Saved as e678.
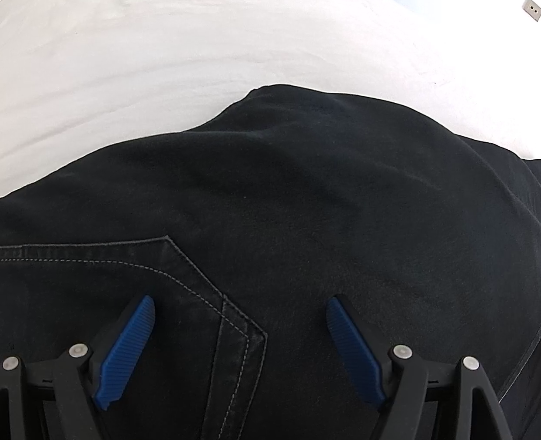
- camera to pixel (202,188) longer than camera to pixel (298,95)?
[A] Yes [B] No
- [B] No
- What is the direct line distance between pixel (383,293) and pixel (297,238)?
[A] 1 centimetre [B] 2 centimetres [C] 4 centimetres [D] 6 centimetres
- [D] 6 centimetres
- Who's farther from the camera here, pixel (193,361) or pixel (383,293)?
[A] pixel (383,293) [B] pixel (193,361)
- [A] pixel (383,293)
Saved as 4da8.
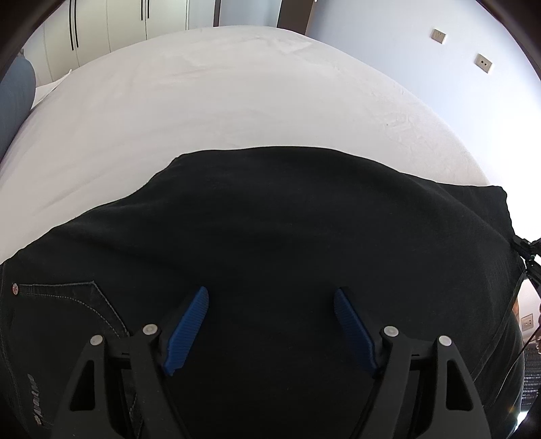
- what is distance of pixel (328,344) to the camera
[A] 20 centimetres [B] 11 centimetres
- [B] 11 centimetres
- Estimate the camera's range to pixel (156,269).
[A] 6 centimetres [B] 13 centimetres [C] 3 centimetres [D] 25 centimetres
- [B] 13 centimetres
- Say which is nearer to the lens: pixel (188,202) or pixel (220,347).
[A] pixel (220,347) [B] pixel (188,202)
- [A] pixel (220,347)
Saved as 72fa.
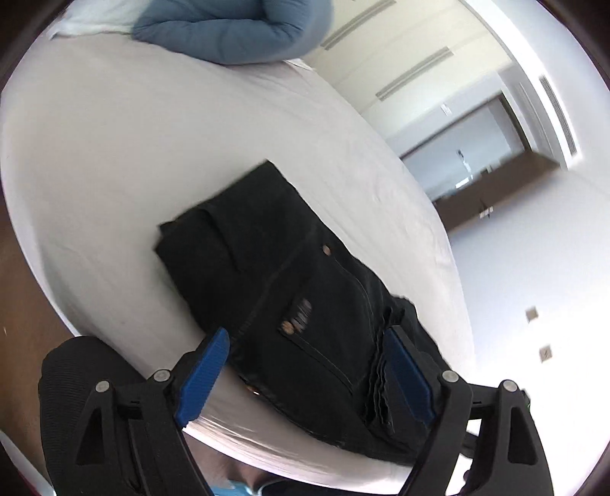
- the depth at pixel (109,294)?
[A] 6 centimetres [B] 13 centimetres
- [B] 13 centimetres
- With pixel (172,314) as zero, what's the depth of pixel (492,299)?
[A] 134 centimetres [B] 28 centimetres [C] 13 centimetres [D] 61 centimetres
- [A] 134 centimetres
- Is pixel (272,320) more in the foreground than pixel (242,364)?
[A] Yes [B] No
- [B] No
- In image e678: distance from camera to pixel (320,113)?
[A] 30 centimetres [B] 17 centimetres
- [B] 17 centimetres
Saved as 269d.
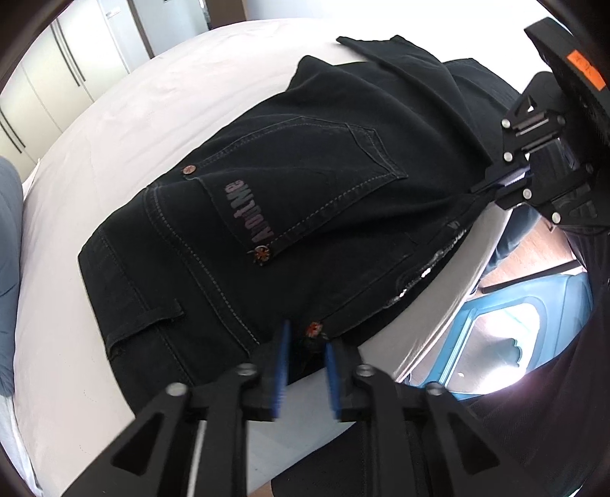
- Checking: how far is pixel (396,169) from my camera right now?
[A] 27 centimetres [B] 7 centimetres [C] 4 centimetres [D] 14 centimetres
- [D] 14 centimetres
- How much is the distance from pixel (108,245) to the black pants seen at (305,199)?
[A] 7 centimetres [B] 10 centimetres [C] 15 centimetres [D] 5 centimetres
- [C] 15 centimetres
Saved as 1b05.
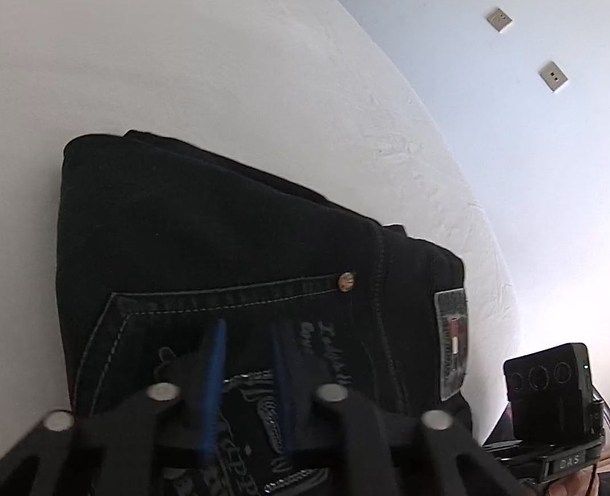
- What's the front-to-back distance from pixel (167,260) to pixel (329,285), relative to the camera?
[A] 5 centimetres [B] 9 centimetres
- [A] 5 centimetres
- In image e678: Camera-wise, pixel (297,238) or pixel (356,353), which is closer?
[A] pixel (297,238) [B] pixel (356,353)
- [B] pixel (356,353)
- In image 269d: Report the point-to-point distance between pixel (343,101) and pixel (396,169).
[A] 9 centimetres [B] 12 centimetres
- [A] 9 centimetres
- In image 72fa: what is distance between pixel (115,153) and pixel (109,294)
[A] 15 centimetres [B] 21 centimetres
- [A] 15 centimetres
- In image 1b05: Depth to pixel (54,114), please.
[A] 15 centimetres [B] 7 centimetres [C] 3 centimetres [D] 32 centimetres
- [A] 15 centimetres
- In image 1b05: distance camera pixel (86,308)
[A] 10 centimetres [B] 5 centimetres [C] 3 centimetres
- [A] 10 centimetres
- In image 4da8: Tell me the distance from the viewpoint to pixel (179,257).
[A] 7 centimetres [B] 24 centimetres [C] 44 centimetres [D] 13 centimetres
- [D] 13 centimetres
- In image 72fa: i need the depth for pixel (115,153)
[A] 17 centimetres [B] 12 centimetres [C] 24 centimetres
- [A] 17 centimetres
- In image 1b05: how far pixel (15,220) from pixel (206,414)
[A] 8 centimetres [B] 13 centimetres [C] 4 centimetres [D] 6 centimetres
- [B] 13 centimetres
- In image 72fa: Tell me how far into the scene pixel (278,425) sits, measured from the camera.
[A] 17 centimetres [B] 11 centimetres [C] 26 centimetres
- [A] 17 centimetres
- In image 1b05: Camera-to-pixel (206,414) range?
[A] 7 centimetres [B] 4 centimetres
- [A] 7 centimetres
